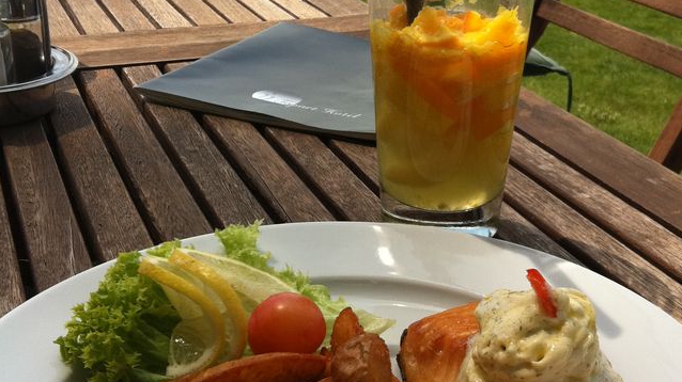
- What distance is the second glass with orange drink seen at (450, 32) from the camera at, in centimetres? Number only.
= 61.7
- How distant is the spot at pixel (398, 118) from the gray menu folder seen at (281, 81), in centimetres? Number only.
= 19.9
- Depth to the spot at pixel (673, 237), please. [centimetres] Number only.
= 64.6
- Is the lemon slice seen at (194, 320) less than 30 cm away from where the picture was taken?
= nope
